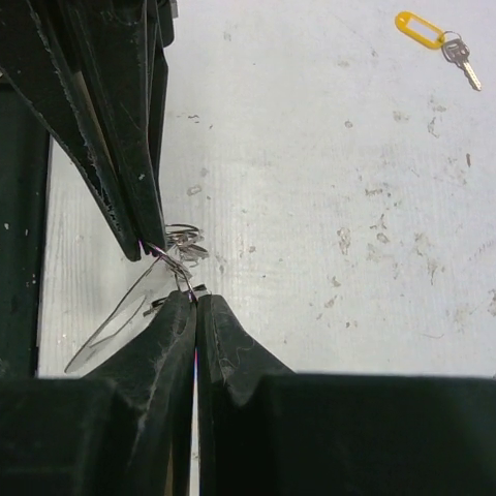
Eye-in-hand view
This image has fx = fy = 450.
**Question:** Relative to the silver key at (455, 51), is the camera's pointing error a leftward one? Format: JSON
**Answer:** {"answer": "yes"}

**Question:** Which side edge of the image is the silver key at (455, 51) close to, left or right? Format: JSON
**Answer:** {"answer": "right"}

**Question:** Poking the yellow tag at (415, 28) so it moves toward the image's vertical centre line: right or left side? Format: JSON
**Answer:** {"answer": "right"}

